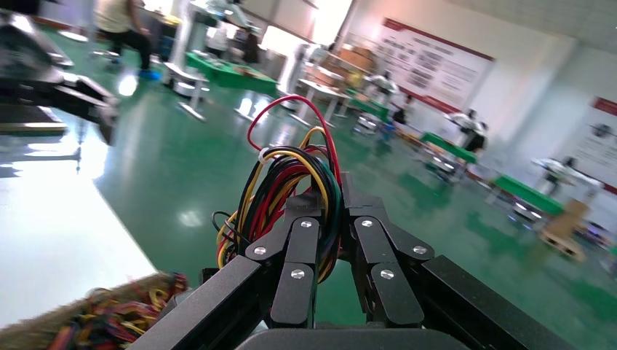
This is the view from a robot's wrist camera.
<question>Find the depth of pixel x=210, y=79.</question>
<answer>342.5 centimeters</answer>
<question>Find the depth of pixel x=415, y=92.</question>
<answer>640.7 centimeters</answer>
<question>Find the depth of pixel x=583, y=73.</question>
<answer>494.3 centimeters</answer>
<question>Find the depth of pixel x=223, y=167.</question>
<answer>280.3 centimeters</answer>
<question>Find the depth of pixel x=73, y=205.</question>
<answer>87.7 centimeters</answer>
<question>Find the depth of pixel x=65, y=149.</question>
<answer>148.3 centimeters</answer>
